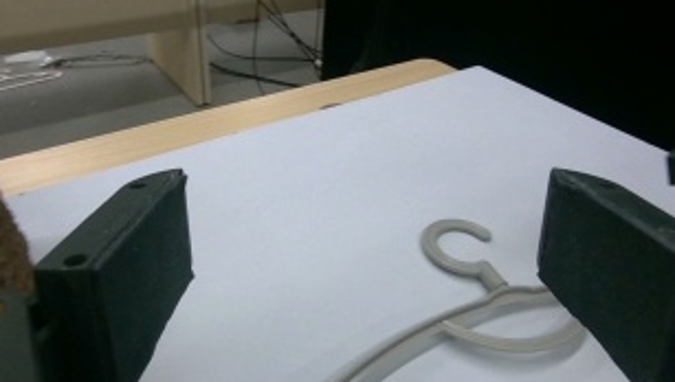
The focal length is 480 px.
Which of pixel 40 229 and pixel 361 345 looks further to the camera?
pixel 40 229

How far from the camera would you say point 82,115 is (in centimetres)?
169.2

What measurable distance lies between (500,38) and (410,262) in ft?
3.21

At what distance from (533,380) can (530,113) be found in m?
0.37

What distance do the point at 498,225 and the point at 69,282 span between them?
1.274 ft

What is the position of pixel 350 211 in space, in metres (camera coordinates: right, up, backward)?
(0.011, -0.017, -0.409)

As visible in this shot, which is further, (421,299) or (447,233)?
(447,233)

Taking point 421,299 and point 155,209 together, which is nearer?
point 155,209

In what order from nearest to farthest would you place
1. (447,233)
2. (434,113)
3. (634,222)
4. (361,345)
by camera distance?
1. (634,222)
2. (361,345)
3. (447,233)
4. (434,113)

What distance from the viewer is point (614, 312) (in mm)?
82

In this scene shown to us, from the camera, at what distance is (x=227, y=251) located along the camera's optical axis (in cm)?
35.9

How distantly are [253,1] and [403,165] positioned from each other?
4.670 feet

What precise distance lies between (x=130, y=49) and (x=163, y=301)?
7.899ft

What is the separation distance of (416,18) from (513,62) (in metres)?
0.37

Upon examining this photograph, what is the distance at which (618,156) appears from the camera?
0.51m

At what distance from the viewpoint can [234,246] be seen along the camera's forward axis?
14.33 inches

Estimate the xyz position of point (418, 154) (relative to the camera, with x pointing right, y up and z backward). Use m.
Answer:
(0.083, 0.038, -0.488)

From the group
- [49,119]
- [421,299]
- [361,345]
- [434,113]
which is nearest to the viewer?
[361,345]

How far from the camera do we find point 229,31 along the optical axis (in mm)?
2360

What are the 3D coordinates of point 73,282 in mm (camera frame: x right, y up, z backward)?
(-36, -13, -65)

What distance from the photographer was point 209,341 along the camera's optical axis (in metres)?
0.30

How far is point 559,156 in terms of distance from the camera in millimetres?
501

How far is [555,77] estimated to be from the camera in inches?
42.02
